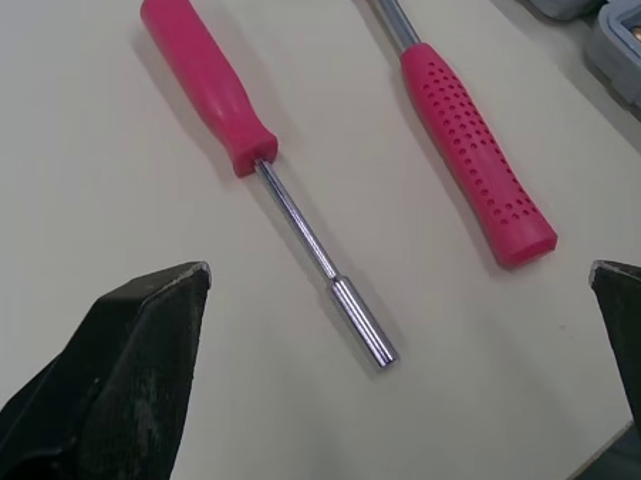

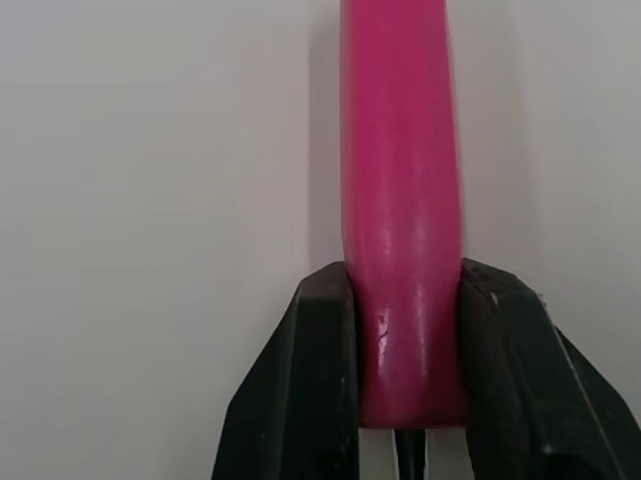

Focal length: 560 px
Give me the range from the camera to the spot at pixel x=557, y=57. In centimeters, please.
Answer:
About 11.5 cm.
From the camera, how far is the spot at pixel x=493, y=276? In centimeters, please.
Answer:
Estimated at 8.2 cm.
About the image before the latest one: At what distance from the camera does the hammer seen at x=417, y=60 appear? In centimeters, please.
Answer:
The depth is 23.1 cm.
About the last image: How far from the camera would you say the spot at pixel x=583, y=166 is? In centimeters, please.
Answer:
10.8 cm, roughly.
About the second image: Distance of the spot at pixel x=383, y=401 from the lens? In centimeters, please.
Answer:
Roughly 8.0 cm.
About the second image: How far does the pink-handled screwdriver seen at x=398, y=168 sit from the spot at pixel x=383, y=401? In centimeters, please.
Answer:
3.6 cm or so.
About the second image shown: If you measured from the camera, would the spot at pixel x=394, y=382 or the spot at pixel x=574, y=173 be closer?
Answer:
Should be the spot at pixel x=394, y=382.
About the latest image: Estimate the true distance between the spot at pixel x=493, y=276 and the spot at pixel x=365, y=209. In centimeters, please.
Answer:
Best guess: 2.2 cm.
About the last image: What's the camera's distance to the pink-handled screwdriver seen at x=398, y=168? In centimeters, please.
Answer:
Estimated at 8.8 cm.
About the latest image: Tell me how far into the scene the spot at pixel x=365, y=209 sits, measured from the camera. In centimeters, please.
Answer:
Roughly 8.8 cm.
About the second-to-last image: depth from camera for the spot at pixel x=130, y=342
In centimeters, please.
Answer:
Roughly 6.9 cm.
